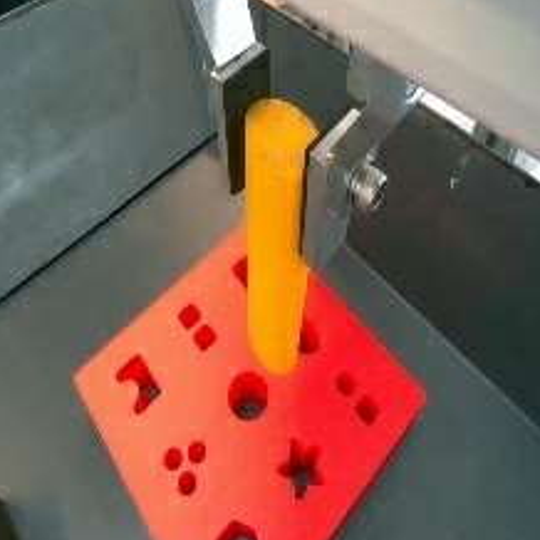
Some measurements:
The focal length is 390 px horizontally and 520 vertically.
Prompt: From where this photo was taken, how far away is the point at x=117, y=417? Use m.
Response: 0.332 metres

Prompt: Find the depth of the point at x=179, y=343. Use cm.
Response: 36.6 centimetres

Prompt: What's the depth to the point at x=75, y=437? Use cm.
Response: 37.3 centimetres

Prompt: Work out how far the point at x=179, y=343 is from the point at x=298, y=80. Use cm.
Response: 27.0 centimetres

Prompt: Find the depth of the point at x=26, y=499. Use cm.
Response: 34.6 centimetres

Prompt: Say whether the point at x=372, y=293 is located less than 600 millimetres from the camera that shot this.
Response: Yes

